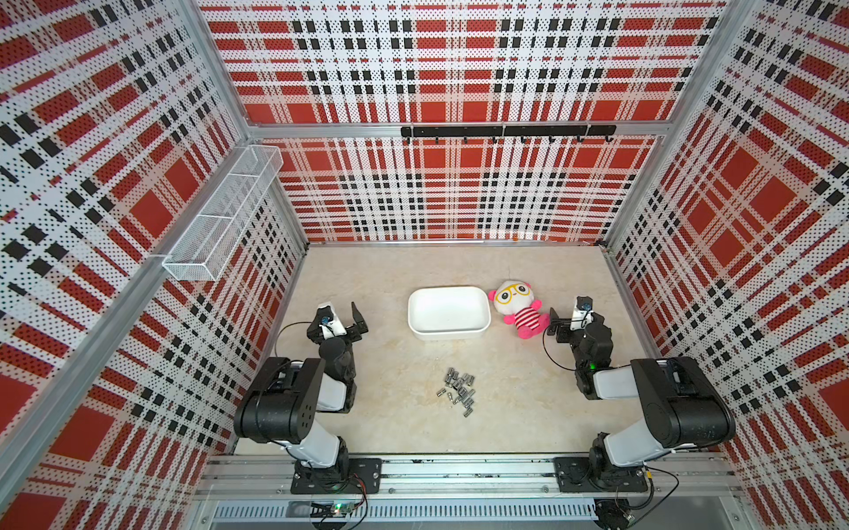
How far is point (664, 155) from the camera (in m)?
0.954
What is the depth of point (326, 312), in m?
0.750
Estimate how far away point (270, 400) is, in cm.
46.9
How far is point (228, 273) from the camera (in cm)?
85.6
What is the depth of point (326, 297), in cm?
108.1
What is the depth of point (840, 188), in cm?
54.6
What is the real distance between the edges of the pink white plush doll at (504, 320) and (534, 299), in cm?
11.5
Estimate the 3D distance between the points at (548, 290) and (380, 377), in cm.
61.4
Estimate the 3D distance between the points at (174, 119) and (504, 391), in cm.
100.2
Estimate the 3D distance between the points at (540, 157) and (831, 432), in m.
0.866
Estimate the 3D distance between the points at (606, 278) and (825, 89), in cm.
66.6
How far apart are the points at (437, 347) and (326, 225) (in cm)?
64.7
